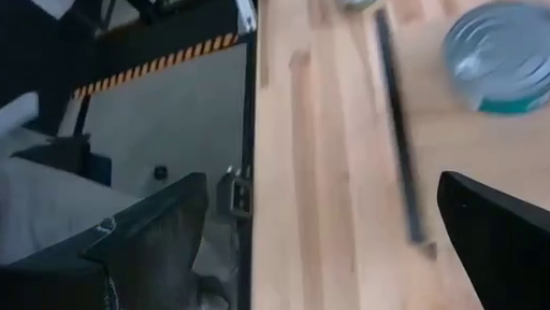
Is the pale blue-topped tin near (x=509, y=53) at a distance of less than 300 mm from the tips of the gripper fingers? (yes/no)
yes
